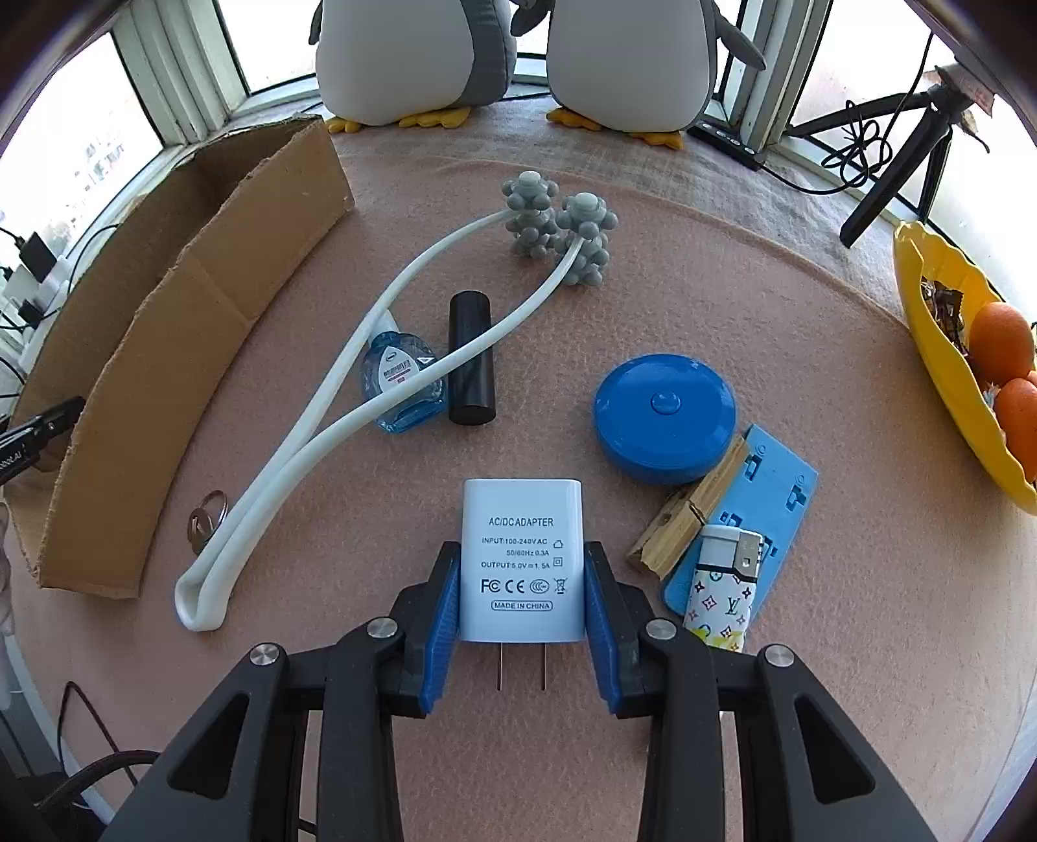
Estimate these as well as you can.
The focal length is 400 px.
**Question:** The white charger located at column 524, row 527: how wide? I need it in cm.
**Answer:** 3.3 centimeters

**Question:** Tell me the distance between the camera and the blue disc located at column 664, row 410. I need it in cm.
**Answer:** 12.5 centimeters

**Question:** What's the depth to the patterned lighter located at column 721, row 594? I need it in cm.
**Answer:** 10.8 centimeters

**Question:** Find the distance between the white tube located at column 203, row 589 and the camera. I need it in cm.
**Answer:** 10.7 centimeters

